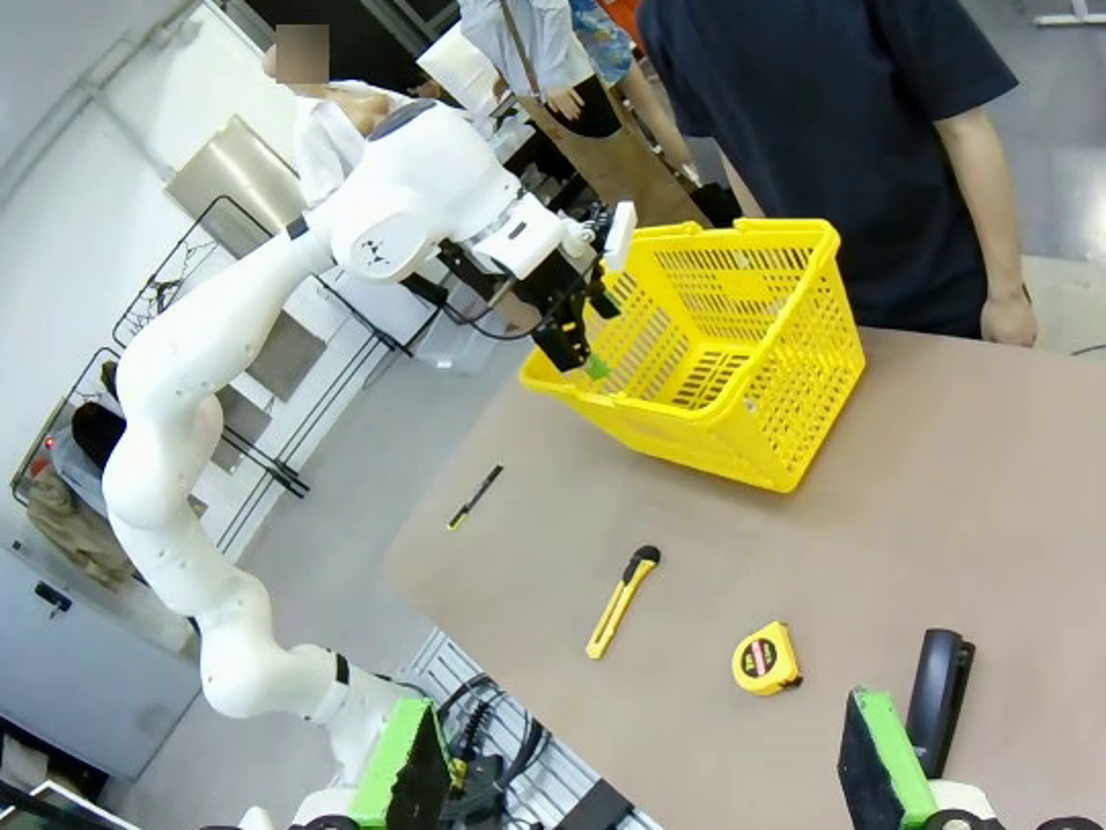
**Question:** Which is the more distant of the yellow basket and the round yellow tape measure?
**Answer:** The farther one is the yellow basket.

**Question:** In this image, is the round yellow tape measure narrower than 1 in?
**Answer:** no

